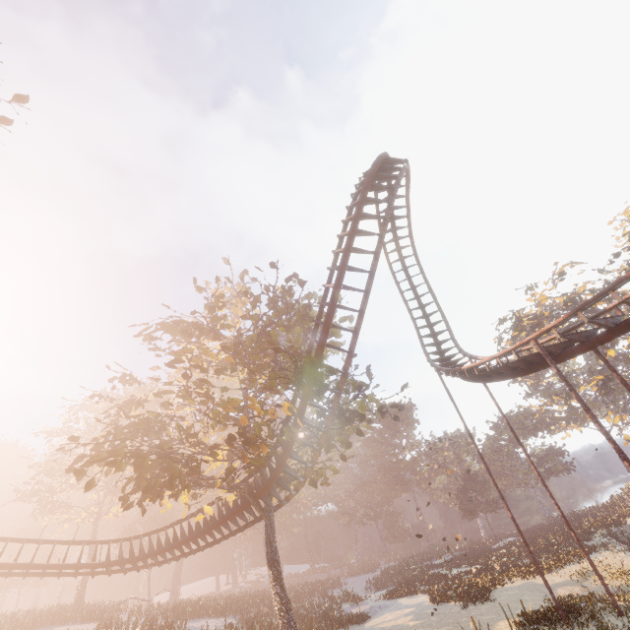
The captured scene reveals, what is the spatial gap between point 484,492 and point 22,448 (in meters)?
88.3

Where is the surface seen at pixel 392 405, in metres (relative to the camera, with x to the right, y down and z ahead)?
(5.06, 5.90, 20.62)

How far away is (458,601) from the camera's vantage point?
2059 cm

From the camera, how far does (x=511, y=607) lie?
17188mm

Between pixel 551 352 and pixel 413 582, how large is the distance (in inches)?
1202

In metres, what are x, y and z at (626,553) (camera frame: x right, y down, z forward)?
(20.29, 15.55, 20.52)

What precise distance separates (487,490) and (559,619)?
3920cm

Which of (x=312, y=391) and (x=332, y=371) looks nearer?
(x=332, y=371)

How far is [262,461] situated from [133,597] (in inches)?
1370

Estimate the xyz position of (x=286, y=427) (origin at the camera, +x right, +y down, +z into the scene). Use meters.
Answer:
(-1.21, 4.86, 13.59)

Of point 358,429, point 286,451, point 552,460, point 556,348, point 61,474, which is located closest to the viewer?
point 556,348

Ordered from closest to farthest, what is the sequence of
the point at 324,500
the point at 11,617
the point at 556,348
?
the point at 556,348 < the point at 11,617 < the point at 324,500

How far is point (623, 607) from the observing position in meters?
13.0

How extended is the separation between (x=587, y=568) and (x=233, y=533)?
2195 cm

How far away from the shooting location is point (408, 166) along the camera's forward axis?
17.1 meters

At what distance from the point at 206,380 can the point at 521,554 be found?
32.9 metres

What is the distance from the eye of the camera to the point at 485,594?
20.3m

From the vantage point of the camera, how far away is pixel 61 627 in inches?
1096

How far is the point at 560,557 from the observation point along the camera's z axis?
2277 centimetres

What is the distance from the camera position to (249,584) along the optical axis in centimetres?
7688

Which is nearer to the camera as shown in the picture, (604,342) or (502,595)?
(604,342)

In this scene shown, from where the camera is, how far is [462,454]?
6981cm

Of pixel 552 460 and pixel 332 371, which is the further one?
pixel 552 460
